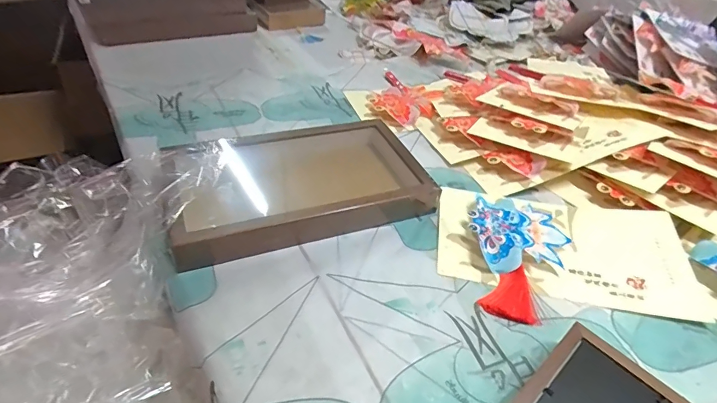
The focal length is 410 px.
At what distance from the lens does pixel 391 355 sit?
427 millimetres

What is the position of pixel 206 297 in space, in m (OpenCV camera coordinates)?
(-0.170, 0.107, 0.459)

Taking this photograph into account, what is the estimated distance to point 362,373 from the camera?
0.41 metres

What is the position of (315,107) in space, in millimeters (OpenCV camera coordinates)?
(-86, -185, 814)

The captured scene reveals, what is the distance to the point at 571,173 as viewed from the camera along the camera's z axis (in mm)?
688

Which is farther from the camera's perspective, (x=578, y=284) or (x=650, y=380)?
(x=578, y=284)

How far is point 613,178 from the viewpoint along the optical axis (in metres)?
0.65

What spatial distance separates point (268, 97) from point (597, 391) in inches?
27.75

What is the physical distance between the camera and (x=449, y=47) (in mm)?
1055

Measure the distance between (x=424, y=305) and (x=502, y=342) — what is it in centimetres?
9.1

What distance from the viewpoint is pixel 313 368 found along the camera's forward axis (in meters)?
0.41

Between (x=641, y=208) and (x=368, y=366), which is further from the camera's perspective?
(x=641, y=208)

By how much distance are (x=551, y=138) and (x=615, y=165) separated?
0.10m

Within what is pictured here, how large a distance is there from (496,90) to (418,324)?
0.53 metres

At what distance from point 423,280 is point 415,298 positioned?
1.13 inches

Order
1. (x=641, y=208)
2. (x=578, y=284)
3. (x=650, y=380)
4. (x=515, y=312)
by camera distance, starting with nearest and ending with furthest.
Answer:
1. (x=650, y=380)
2. (x=515, y=312)
3. (x=578, y=284)
4. (x=641, y=208)

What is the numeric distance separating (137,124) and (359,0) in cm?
82.9

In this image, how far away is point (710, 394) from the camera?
0.43 meters

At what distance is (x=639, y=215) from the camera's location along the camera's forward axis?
604 mm

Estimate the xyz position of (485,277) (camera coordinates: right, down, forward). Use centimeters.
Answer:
(15.8, 9.4, 51.4)

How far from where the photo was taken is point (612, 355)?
1.317 feet

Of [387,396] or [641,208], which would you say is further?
[641,208]

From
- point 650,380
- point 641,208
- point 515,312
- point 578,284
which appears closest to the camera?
point 650,380
